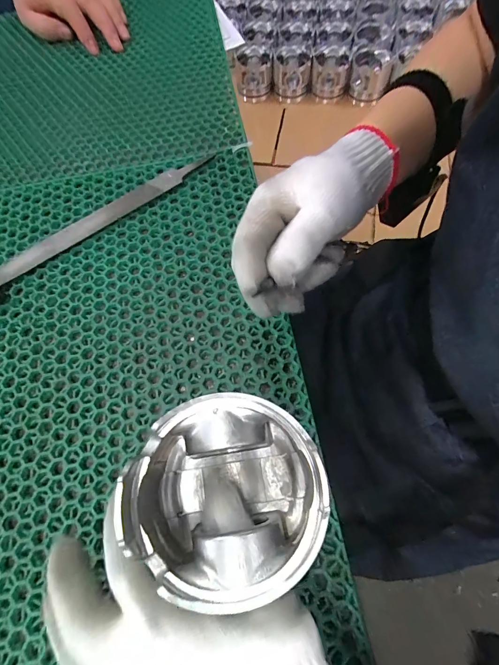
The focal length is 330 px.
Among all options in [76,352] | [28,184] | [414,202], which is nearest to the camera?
[76,352]

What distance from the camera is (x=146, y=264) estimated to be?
297 mm

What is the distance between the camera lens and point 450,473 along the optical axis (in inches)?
12.02

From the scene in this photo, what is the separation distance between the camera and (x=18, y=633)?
0.666 feet

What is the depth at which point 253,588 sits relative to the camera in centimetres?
14.3

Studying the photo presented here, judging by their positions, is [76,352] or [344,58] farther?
[344,58]

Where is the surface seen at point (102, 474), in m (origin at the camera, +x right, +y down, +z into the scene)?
(-0.105, 0.101, 0.234)

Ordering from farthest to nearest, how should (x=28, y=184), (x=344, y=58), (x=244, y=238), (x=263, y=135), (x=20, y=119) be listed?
(x=263, y=135) → (x=344, y=58) → (x=20, y=119) → (x=28, y=184) → (x=244, y=238)

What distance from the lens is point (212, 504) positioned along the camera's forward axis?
0.607 ft

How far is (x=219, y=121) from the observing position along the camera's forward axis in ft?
1.20

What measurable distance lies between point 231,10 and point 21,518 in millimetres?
1239

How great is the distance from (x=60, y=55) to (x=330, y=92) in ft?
2.18

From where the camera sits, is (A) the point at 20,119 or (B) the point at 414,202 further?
(A) the point at 20,119

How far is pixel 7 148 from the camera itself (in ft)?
1.19

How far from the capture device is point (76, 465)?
0.775ft

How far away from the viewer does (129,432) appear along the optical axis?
24.4 cm

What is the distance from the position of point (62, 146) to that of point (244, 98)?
2.218 feet

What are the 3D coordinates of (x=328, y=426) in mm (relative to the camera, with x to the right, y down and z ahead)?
(90, 107, 373)

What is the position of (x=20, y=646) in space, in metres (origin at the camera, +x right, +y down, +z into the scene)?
(-0.140, 0.192, 0.201)

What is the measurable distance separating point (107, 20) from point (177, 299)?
1.273 feet

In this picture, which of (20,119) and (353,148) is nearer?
(353,148)

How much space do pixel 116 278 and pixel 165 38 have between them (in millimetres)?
354

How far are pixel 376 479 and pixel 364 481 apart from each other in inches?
0.50
